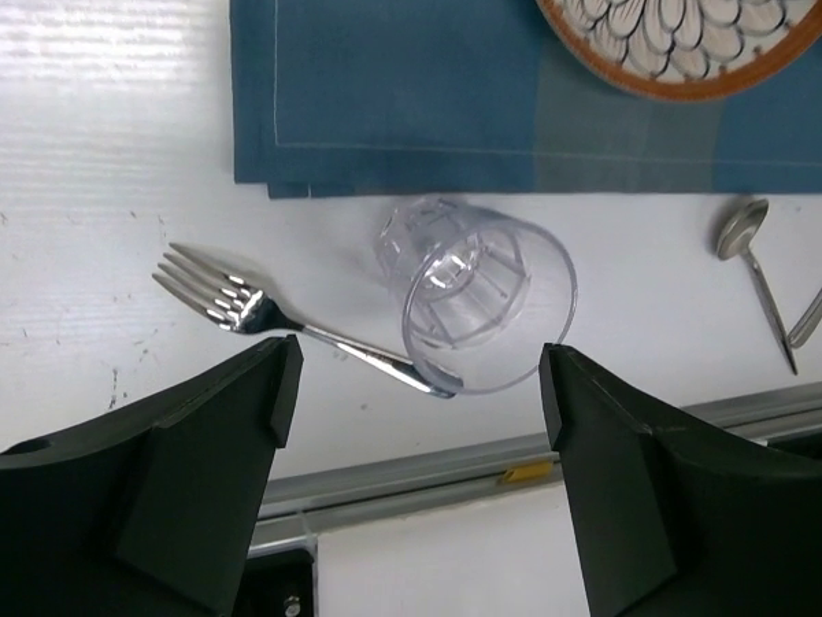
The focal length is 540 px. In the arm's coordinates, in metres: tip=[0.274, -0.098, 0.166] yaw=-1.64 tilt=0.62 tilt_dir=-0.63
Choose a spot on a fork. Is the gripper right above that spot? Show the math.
Fork: pixel (221, 295)
Where the gripper would land: (325, 226)
Error right in the image ≈ -0.056 m
Error up in the image ≈ -0.031 m
Image right, in the arm's axes = (cos(yaw), sin(yaw)) = (cos(-1.64), sin(-1.64)) = (-0.069, -0.998)
Image up, in the arm's axes = (-sin(yaw), cos(yaw)) = (0.998, -0.069)
Move = error right × image right + error up × image up = -0.056 × (-0.069, -0.998) + (-0.031) × (0.998, -0.069) = (-0.027, 0.058) m
Target = tip + move = (0.274, -0.098) + (-0.027, 0.058) = (0.247, -0.040) m
Distance to move = √((-0.027)² + 0.058²) = 0.064 m
Lined up (within 0.02 m)? 0.064 ≥ 0.02, so no
